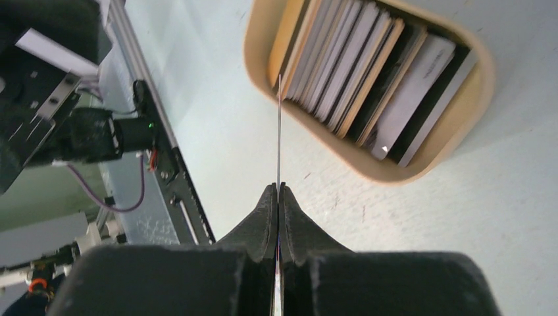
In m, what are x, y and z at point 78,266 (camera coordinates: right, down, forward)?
(-0.023, 0.012, 0.031)

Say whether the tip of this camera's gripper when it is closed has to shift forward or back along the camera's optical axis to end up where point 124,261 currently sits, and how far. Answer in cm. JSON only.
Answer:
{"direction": "back", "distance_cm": 11.8}

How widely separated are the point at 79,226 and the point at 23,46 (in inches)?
80.60

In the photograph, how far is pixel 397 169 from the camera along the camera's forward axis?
20.0 centimetres

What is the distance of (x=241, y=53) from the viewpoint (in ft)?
1.07

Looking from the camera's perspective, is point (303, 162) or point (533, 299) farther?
point (303, 162)

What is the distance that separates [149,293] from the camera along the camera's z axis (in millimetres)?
29

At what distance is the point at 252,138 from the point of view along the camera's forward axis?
1.108ft

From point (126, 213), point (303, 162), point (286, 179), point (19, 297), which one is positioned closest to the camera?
point (303, 162)

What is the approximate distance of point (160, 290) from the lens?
0.03 m

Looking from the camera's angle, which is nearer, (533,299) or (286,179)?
(533,299)

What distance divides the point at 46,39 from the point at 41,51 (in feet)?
0.04

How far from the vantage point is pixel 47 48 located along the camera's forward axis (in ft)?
0.69

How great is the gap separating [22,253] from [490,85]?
2240 millimetres

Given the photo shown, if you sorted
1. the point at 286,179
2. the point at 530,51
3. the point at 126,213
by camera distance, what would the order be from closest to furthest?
1. the point at 530,51
2. the point at 286,179
3. the point at 126,213

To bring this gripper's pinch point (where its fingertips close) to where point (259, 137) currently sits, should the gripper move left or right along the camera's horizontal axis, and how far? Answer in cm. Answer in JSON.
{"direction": "left", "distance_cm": 2.4}

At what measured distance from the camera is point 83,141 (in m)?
0.42

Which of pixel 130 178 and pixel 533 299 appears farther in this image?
pixel 130 178

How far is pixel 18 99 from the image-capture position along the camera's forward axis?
0.21 m

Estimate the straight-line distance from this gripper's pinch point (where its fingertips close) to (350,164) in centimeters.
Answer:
6.8

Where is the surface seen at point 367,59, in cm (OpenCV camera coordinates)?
(5.7, -6.5, 18.8)

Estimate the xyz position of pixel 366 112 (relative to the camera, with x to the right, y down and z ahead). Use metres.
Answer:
(0.061, -0.033, 0.203)

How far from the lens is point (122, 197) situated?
0.78 metres

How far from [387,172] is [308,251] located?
142mm

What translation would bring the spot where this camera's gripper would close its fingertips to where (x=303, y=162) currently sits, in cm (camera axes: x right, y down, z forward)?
(2.4, -1.2, 13.7)

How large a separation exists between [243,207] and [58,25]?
0.26 meters

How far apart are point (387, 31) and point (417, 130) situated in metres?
0.07
